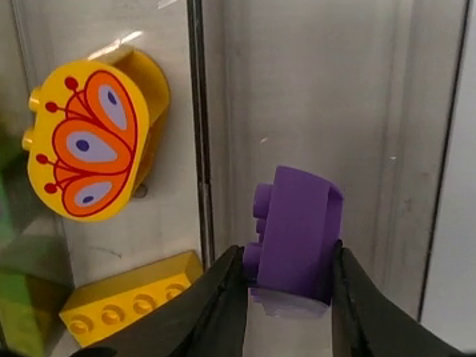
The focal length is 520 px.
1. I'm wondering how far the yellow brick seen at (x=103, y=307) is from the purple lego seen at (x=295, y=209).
In the real scene, the purple lego seen at (x=295, y=209) and the yellow brick seen at (x=103, y=307) are separated by 5 inches, point to point.
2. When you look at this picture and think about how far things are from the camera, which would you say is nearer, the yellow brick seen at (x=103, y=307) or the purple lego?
When the yellow brick seen at (x=103, y=307) and the purple lego are compared by distance to the camera, the closer is the purple lego.
